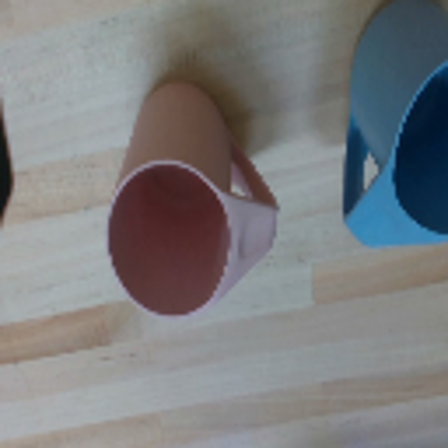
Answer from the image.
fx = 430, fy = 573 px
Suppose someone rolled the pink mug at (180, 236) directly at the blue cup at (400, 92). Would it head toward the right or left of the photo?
right
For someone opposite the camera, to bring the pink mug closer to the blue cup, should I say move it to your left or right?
left
